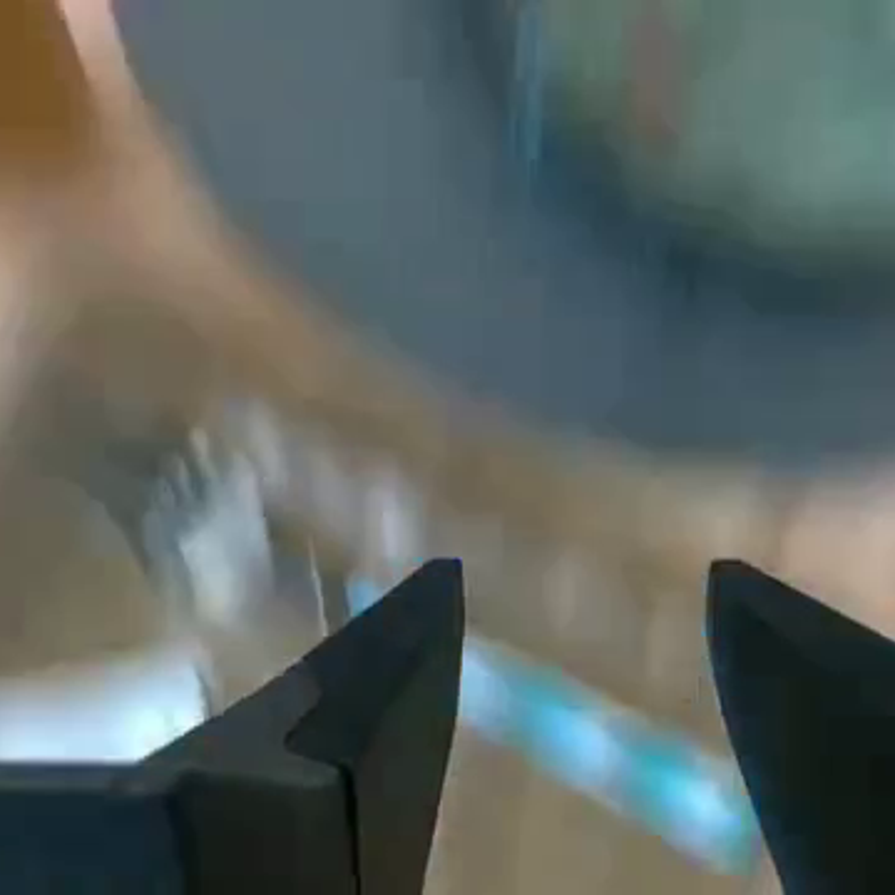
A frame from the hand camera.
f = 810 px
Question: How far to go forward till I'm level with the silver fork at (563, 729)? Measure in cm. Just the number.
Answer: 8.3

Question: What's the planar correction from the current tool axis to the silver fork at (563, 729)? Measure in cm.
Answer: 0.5 right, then 9.0 down

